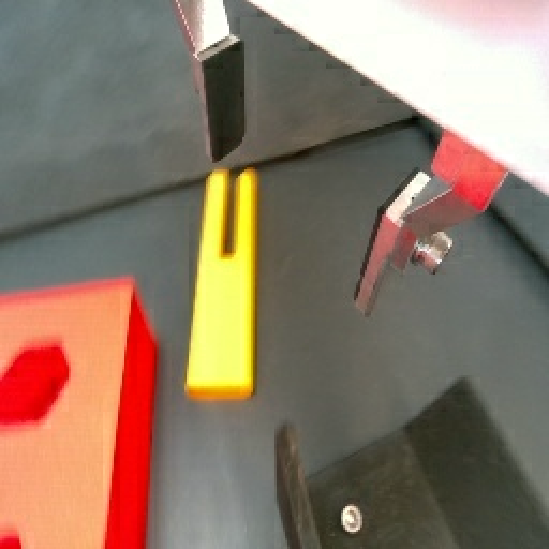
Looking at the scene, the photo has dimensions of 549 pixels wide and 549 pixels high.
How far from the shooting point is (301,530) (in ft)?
0.39

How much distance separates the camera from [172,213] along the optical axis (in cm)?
29.0

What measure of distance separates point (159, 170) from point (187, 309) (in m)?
0.11

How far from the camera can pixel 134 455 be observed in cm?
17.0

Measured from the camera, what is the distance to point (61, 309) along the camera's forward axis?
0.598ft

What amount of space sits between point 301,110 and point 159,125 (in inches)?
5.06

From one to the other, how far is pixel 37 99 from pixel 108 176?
68mm

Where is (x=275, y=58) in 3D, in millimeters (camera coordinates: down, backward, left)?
(-148, -303, -7)

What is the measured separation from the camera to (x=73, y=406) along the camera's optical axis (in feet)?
0.51

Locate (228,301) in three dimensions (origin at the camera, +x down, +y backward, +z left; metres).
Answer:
(0.012, -0.226, 0.027)

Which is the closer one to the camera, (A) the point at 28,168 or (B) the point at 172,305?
(B) the point at 172,305

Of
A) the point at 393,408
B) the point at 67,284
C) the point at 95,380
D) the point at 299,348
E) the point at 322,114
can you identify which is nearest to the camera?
the point at 95,380

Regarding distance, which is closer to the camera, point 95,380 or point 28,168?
point 95,380

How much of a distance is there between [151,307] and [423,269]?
204 millimetres

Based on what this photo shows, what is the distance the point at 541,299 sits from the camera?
23.9 centimetres

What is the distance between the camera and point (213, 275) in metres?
0.24

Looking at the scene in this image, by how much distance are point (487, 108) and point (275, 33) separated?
279 mm

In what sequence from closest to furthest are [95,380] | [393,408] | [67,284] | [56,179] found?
1. [95,380]
2. [393,408]
3. [67,284]
4. [56,179]

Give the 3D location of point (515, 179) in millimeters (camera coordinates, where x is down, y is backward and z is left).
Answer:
(-59, -270, -201)

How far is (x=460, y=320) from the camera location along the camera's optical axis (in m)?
0.23

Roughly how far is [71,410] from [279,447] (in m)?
0.10

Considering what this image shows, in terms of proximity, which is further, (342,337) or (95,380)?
(342,337)

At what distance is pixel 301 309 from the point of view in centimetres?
23.9
